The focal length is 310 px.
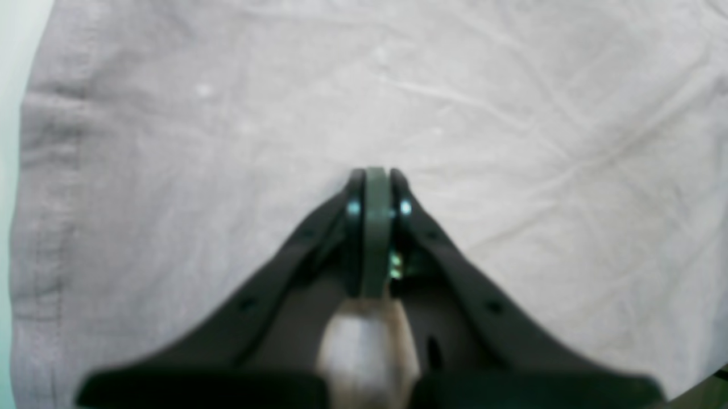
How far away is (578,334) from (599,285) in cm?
3.1

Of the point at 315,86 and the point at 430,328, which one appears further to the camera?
the point at 315,86

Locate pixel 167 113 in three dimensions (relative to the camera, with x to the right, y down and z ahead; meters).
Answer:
(-0.083, -0.038, 0.126)

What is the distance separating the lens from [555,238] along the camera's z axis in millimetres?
169

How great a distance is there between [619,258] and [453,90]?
0.138 meters

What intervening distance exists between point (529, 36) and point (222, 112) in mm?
156

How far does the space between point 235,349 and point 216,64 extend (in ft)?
0.395

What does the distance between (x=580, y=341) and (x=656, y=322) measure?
58 millimetres

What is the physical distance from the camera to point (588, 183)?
0.562 ft

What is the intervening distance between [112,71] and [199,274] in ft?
0.285

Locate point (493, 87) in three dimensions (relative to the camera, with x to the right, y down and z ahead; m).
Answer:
(0.063, -0.061, 0.157)

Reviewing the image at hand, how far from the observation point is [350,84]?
14.3cm

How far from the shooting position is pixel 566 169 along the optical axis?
0.550 ft

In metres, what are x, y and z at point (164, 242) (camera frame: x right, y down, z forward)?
(-0.084, 0.014, 0.125)

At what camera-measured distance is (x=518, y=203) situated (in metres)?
0.163

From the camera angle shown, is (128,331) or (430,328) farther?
(128,331)

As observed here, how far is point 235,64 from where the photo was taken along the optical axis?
0.130 meters

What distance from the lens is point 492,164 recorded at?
0.159m

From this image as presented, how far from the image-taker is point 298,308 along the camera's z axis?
0.075 m

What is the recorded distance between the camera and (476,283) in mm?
70
